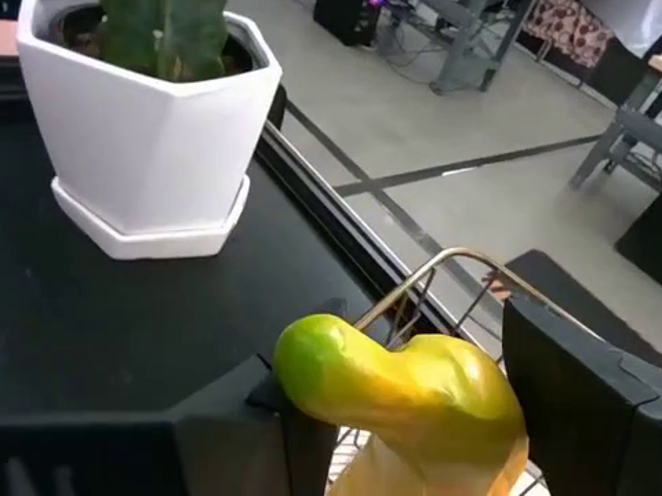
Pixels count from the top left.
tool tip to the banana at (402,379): 4.1 centimeters
